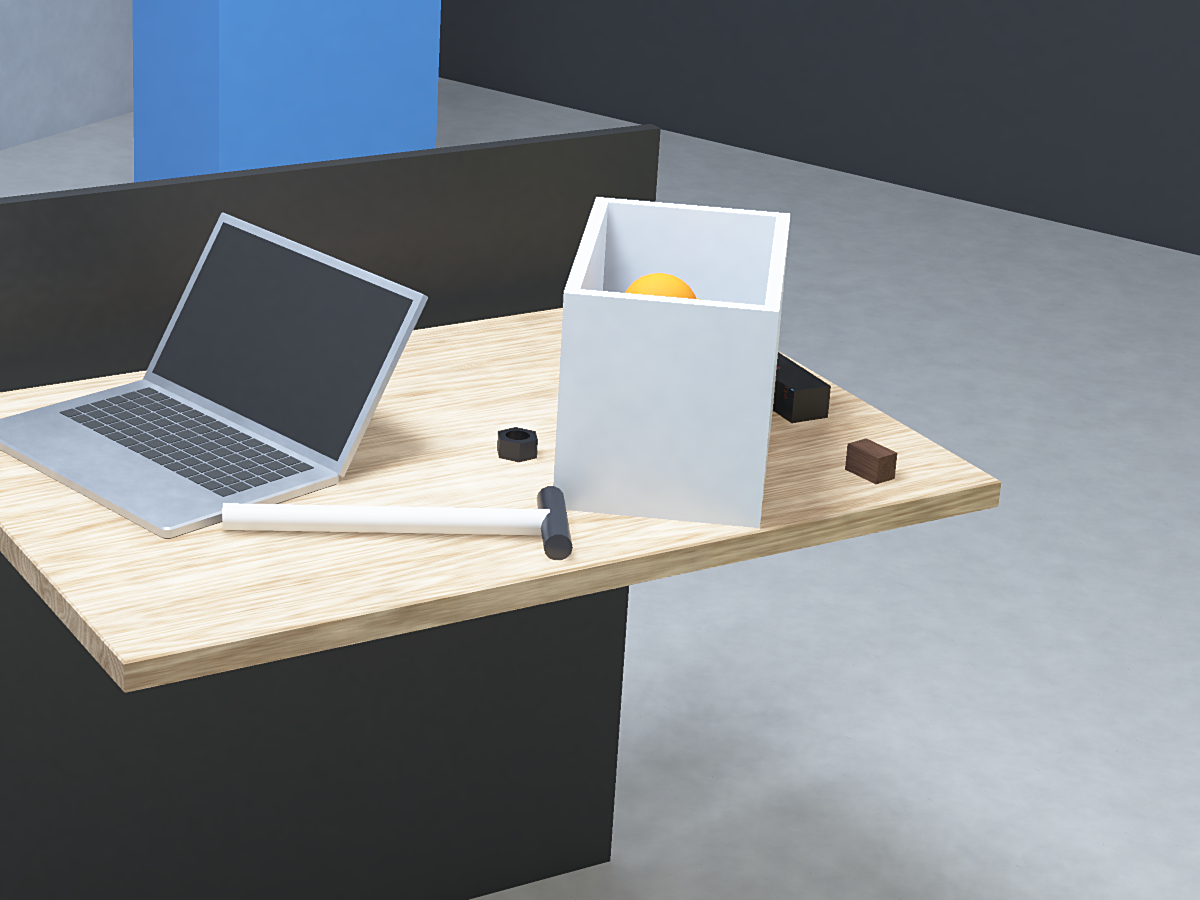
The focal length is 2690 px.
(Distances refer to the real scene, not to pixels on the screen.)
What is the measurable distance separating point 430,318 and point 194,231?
32.5 centimetres

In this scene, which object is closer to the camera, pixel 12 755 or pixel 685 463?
pixel 685 463

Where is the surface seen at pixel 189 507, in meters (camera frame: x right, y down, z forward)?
(-0.383, 0.054, 2.506)

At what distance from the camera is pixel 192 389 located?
2747 millimetres

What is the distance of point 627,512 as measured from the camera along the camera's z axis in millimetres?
2574

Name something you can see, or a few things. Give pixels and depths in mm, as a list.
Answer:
- hammer [414, 520]: 2494 mm
- laptop [233, 389]: 2714 mm

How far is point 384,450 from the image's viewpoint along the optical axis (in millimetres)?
2687

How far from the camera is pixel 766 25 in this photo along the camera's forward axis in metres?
6.53

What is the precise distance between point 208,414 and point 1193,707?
1.91 meters

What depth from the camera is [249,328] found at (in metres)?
2.73

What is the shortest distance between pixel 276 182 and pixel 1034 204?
3629mm

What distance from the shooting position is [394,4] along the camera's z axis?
5.01 meters

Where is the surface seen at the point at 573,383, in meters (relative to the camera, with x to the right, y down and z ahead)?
(-0.025, -0.063, 2.528)

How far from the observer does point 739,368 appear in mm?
2506

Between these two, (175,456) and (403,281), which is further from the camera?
(403,281)

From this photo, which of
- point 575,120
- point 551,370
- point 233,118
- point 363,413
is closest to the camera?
point 363,413

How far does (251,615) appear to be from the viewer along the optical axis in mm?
2336

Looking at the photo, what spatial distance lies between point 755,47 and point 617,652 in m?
3.39
